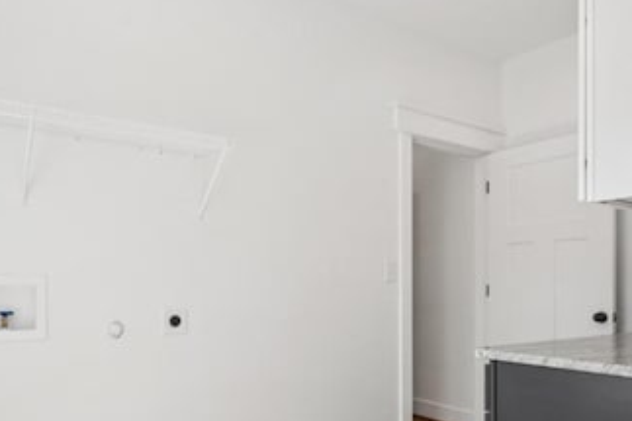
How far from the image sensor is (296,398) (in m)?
2.56

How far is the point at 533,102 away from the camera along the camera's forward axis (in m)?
3.60

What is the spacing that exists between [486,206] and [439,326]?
995mm

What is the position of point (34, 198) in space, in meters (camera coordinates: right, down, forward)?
(-1.05, -0.04, 1.95)

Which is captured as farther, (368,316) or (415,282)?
(415,282)

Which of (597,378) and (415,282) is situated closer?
(597,378)

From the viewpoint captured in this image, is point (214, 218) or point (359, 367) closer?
point (214, 218)

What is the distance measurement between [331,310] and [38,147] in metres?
1.55

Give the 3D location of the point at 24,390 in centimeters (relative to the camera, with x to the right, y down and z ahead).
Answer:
(-108, 66, 184)

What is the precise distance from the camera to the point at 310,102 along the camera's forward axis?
2818 mm

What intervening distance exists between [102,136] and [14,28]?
480 millimetres

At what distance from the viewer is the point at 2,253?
1862 millimetres

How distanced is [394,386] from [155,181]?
174 cm

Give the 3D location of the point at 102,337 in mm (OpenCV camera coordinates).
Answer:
(-851, 510, 2036)

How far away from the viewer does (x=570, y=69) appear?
3.43m

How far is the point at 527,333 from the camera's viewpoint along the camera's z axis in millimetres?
3412

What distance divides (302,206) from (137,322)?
999 millimetres

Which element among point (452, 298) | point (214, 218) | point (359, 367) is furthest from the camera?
point (452, 298)

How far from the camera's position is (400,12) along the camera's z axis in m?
3.14

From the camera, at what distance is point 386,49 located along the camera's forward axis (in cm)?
317

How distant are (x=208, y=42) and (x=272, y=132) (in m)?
0.49

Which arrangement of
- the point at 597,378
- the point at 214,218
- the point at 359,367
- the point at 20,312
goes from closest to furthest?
1. the point at 597,378
2. the point at 20,312
3. the point at 214,218
4. the point at 359,367

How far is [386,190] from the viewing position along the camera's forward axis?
307cm
